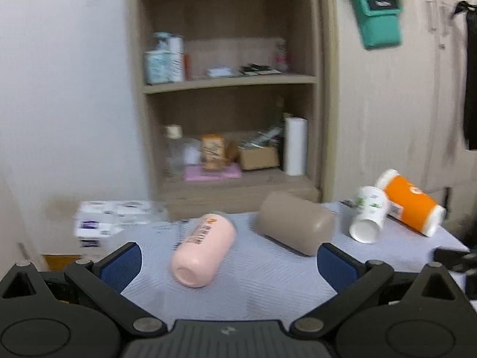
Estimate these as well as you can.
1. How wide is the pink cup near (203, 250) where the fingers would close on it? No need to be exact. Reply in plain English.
The pink cup near (203, 250): about 6 cm.
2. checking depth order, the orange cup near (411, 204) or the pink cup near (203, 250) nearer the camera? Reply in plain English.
The pink cup sits closer.
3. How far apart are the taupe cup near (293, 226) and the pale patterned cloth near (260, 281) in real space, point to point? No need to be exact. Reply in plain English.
They're about 9 cm apart.
